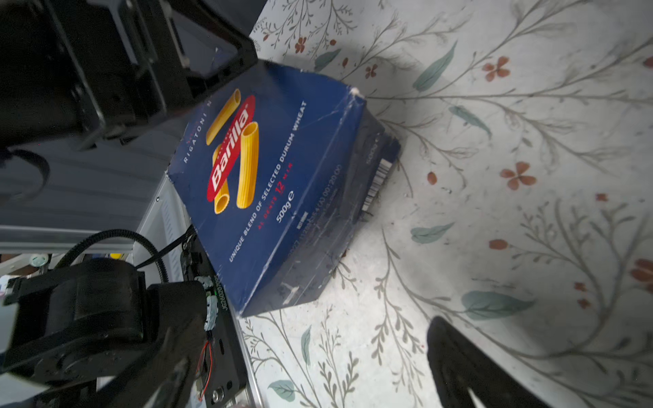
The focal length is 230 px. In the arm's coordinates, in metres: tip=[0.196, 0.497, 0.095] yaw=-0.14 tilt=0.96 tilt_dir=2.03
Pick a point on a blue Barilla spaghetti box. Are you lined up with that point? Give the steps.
Blue Barilla spaghetti box: pixel (284, 157)
Spot straight below the gripper: (386, 305)
Gap right in the picture ~ -0.028 m
Gap up in the picture ~ 0.084 m
Picture right, in the arm's axes = (cos(yaw), sin(yaw)) = (cos(-0.14), sin(-0.14)) = (0.990, -0.140)
Picture up, in the arm's axes = (-sin(yaw), cos(yaw)) = (0.140, 0.990)
Move = gap right * picture right + gap up * picture up = -0.028 * (0.990, -0.140) + 0.084 * (0.140, 0.990) = (-0.016, 0.087) m
Goal = tip + move = (0.196, 0.497) + (-0.016, 0.087) = (0.180, 0.584) m
Length of the move = sqrt((-0.016)**2 + 0.087**2) = 0.088 m
Lined up (within 0.02 m)? 0.088 >= 0.02, so no
